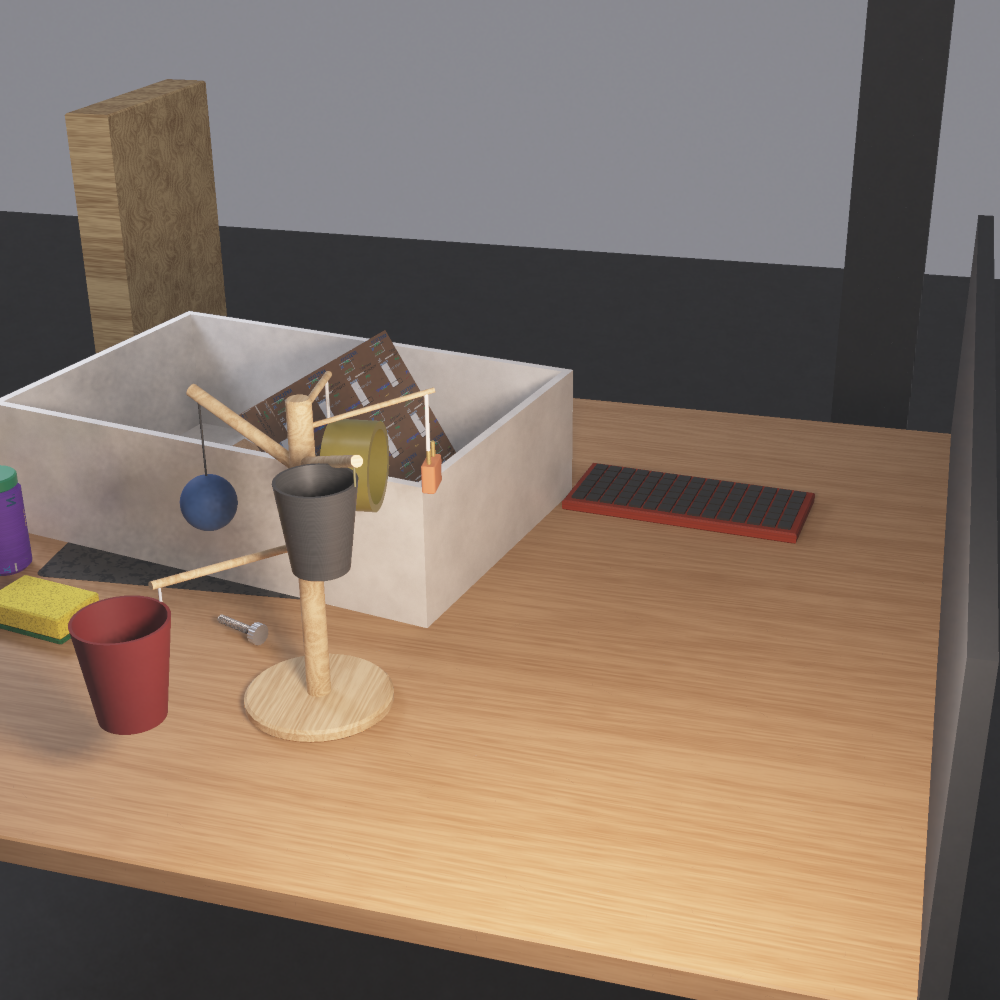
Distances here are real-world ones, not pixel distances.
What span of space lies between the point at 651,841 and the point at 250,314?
447.6cm

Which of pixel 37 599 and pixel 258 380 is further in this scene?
pixel 258 380

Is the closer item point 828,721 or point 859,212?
point 828,721

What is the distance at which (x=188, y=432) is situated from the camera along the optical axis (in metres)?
2.17

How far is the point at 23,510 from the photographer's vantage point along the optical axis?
176.6cm

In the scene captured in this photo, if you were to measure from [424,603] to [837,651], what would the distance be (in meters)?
0.45

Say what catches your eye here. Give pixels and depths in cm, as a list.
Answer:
- keyboard (691,502): 190.9 cm
- bolt (252,632): 160.9 cm

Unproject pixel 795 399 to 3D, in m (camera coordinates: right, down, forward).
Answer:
(0.927, -0.315, 4.695)

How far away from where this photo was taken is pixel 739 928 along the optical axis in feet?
3.96

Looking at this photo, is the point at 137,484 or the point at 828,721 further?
the point at 137,484

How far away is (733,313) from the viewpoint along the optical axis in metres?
5.49

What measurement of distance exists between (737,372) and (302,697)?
3614 mm

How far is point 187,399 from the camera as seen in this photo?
85.12 inches

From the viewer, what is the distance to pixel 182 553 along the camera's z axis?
1775 mm

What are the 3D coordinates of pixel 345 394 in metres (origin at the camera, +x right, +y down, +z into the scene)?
(-0.192, -0.131, 1.857)

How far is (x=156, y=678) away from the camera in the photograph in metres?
1.31

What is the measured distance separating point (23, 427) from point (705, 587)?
33.08 inches

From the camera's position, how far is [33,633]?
1.64 m
